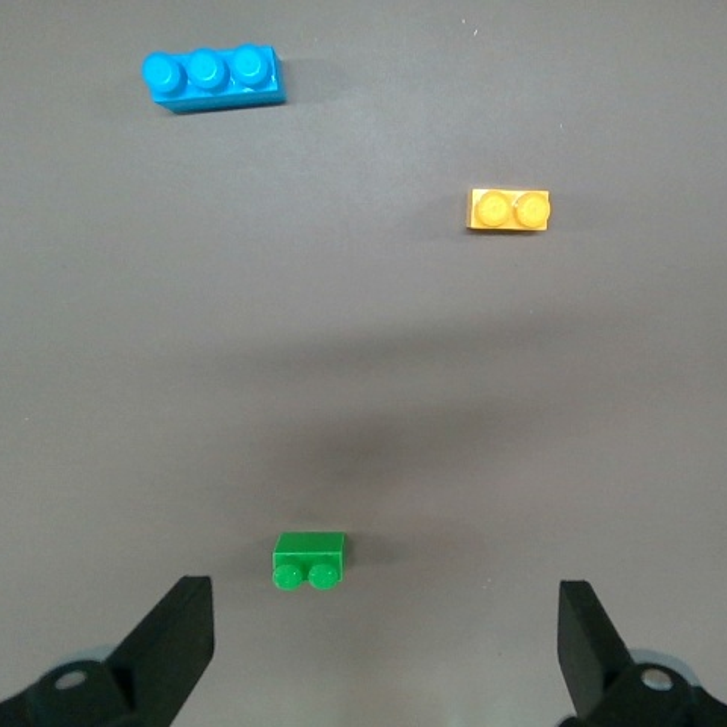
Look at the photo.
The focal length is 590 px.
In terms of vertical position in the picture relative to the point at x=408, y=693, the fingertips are further up.
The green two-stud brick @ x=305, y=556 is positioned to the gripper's left.
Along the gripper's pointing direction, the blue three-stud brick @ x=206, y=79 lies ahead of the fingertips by 0.274 meters.
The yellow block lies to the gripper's right.
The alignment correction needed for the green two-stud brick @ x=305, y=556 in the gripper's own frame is 0.102 meters left and 0.143 meters down.
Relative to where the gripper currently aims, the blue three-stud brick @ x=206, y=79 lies 0.146 meters left and 0.247 meters up.
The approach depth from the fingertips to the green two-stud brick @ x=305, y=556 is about 0.367 meters.
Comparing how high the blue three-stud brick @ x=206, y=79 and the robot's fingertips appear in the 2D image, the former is higher.
